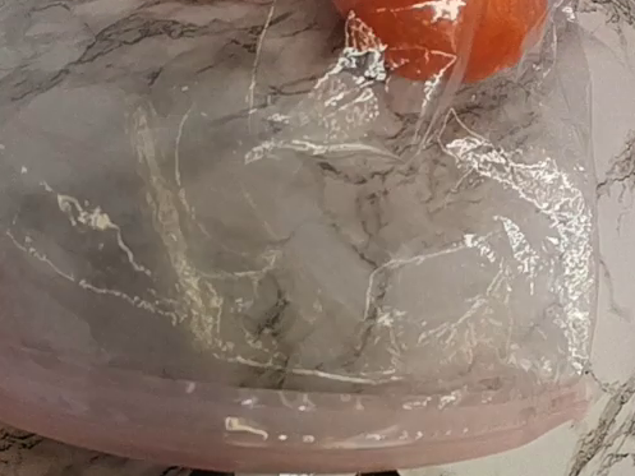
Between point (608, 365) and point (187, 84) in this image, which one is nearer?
point (187, 84)

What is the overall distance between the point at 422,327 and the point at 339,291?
3.3 centimetres

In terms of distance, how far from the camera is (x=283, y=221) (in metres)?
0.133

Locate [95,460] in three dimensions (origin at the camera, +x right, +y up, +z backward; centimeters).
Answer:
(-6.3, -6.4, -10.1)

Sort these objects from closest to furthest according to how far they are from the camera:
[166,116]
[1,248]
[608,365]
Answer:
[1,248] → [166,116] → [608,365]

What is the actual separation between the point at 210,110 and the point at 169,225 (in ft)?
0.129

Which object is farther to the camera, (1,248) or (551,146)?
(551,146)

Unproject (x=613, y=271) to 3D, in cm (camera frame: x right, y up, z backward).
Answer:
(15.7, -1.7, -19.2)

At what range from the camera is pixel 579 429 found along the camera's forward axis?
16.7cm

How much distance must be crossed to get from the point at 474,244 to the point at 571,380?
0.086 metres

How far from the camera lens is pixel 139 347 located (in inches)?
4.39

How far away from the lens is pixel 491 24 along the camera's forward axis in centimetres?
12.3

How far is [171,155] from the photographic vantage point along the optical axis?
124 mm

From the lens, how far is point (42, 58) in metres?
0.113

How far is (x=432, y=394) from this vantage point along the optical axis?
0.459ft

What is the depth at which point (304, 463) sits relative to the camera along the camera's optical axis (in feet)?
0.398

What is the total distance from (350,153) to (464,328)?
0.075 m

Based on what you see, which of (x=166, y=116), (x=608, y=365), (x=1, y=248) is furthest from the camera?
(x=608, y=365)

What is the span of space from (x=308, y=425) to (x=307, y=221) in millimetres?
64

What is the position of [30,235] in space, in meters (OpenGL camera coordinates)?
(-0.082, 0.001, -0.105)

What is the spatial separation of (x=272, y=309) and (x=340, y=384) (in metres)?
0.032

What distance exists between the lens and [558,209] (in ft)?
0.591
